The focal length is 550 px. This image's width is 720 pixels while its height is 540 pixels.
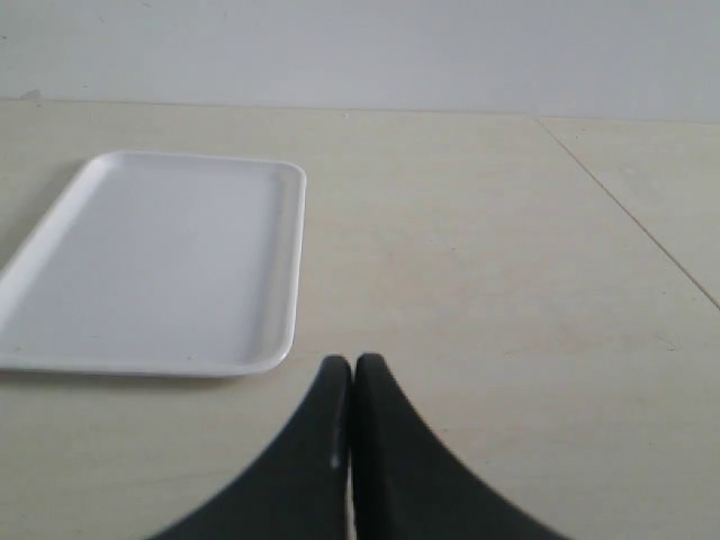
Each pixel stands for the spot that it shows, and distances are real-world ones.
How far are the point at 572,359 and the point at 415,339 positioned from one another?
0.105m

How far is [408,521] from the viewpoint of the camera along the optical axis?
6.2 cm

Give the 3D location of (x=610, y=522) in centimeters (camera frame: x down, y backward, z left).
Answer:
(14.0, -28.3, -12.8)

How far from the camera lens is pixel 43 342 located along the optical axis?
0.343 metres

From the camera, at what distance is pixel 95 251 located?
1.365 feet

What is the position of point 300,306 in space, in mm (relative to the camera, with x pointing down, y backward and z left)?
(43, -390, 40)

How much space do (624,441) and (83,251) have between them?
385 millimetres

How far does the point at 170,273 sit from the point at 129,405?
0.116m

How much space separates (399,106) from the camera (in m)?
0.686

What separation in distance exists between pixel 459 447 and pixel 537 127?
1.622ft

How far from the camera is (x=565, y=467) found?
0.307 meters

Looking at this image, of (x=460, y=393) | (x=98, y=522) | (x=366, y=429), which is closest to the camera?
(x=366, y=429)

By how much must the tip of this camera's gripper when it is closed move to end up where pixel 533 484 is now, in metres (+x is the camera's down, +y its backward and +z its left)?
(0.094, -0.176, -0.094)

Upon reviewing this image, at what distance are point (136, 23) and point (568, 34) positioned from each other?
481 millimetres

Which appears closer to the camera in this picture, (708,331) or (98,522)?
(98,522)

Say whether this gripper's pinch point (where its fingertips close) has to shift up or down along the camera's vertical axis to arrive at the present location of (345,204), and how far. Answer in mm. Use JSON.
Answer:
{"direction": "up", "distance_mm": 70}

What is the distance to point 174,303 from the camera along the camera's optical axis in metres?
0.382

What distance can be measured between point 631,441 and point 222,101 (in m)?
0.536

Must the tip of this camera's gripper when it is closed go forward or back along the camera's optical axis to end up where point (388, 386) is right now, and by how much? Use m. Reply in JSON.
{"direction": "back", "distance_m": 0.019}

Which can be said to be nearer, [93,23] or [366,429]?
[366,429]

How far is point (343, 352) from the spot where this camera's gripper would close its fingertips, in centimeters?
24.2

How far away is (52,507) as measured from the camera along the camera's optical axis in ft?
0.862

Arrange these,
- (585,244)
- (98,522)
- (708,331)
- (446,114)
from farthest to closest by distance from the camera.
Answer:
1. (446,114)
2. (585,244)
3. (708,331)
4. (98,522)

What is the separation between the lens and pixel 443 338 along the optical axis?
37.8cm

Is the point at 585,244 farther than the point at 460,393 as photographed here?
Yes

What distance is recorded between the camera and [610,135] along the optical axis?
695 millimetres

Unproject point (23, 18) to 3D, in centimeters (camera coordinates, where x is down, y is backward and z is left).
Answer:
(-23.0, -56.6, 33.9)
